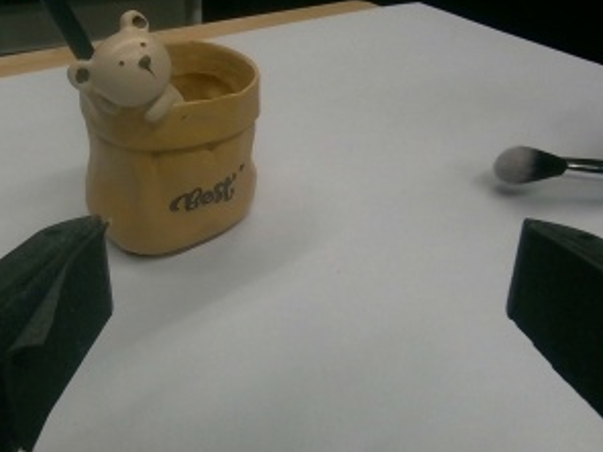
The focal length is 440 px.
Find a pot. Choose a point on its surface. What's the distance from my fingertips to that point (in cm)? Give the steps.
Where the fingertips would meet: pixel (305, 243), depth ≈ 11.4 cm
Pot: pixel (172, 157), depth ≈ 17.9 cm
Forward = object depth - fingertip depth = 17.9 - 11.4 = 6.5 cm
Right of the fingertips ≈ -4.8 cm
Down from the fingertips ≈ -3.0 cm
Distance = sqrt(forward^2 + right^2 + down^2) = sqrt(6.5^2 + (-4.8)^2 + (-3.0)^2) = 8.6 cm
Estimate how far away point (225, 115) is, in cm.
18.3
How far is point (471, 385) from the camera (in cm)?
17.3
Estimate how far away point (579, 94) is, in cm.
40.8
